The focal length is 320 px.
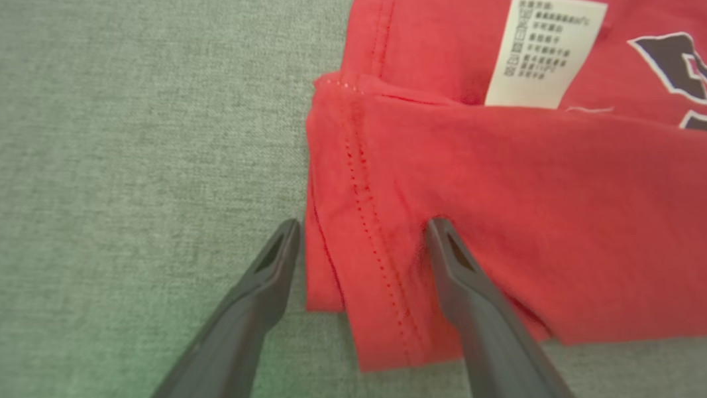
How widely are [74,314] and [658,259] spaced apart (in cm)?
18.3

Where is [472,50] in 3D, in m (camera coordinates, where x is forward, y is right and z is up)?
(0.134, 0.049, 0.061)

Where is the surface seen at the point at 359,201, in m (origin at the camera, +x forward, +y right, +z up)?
(0.101, 0.002, -0.001)

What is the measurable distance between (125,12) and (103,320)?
0.382 feet

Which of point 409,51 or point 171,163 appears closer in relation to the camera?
point 171,163

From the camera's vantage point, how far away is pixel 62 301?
86 millimetres

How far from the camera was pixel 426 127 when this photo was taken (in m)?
0.109

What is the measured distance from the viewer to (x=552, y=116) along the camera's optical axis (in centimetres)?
10.7

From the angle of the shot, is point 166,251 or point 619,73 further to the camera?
point 619,73

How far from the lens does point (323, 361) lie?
0.292ft

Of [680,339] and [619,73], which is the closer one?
[680,339]

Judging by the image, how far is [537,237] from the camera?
10.3 cm

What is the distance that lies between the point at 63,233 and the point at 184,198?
35mm

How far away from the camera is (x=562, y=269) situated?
10.1 cm

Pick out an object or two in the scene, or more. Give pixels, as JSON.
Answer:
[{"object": "white care label", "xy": [545, 51]}]

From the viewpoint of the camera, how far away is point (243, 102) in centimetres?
11.6

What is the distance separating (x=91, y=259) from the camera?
90mm

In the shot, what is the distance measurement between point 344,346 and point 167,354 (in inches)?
1.92
